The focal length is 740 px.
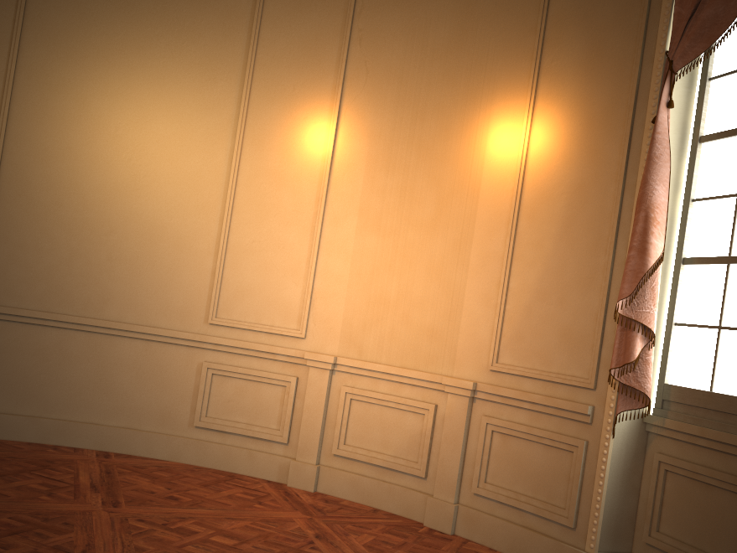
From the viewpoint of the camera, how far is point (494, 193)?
4410mm

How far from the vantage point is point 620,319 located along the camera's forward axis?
3575mm

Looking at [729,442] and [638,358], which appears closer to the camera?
[729,442]

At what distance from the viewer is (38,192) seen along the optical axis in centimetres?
512

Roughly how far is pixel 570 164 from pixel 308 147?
72.5 inches

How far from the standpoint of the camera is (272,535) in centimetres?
372

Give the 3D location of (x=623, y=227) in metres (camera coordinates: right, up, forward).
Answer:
(1.29, 0.25, 3.76)

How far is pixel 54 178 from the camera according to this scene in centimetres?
515

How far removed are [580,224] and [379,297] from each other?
4.58ft

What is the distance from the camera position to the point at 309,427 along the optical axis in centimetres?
483

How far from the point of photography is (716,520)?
3.27 meters

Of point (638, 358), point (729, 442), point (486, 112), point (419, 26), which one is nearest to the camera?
point (729, 442)

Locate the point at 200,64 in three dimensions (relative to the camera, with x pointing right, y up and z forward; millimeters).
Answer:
(-1165, 1470, 5270)

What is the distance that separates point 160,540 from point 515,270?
7.71 ft

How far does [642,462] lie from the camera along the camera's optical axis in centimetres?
373

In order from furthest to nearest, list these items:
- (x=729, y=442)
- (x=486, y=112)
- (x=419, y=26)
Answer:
(x=419, y=26) > (x=486, y=112) > (x=729, y=442)

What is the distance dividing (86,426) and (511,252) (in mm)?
3090

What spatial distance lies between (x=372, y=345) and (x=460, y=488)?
1.06 m

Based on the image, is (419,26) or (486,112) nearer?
(486,112)

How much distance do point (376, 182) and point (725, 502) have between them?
2.78 meters

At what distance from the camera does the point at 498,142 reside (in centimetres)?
444

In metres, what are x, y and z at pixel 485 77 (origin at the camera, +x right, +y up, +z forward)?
(0.72, 1.21, 4.57)

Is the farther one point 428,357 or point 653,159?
point 428,357
